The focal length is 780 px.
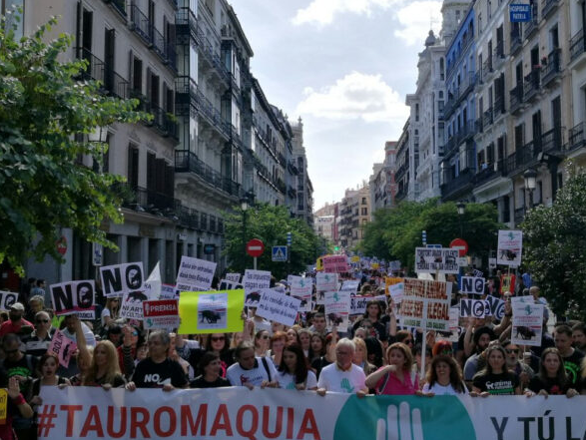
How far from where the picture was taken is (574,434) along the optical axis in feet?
23.1

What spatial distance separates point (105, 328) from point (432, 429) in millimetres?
6753

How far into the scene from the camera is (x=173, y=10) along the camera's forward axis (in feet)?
123

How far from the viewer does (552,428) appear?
7.04 m

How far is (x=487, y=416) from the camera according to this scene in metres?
7.06

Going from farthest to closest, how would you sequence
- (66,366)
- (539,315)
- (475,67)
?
(475,67)
(539,315)
(66,366)

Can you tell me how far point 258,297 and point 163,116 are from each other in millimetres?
21983

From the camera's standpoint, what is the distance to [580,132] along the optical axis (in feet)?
91.4

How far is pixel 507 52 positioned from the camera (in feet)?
131

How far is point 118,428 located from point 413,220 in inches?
1532

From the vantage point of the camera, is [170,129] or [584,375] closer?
[584,375]

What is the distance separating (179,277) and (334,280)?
4833 mm

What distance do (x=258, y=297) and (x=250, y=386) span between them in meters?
6.62

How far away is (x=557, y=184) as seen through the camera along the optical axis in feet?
96.9

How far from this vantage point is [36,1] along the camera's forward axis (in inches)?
936

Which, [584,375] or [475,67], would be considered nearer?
[584,375]

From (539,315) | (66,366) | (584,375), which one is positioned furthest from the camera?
(539,315)

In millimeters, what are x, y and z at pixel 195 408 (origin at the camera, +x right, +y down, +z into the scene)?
(-905, 1751, 7332)

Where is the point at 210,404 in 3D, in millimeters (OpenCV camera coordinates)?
(-767, 1714, 7325)

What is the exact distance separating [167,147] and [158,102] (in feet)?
8.25

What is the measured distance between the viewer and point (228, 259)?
3971 centimetres

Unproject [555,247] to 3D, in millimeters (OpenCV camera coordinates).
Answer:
(3888, 414, 11398)
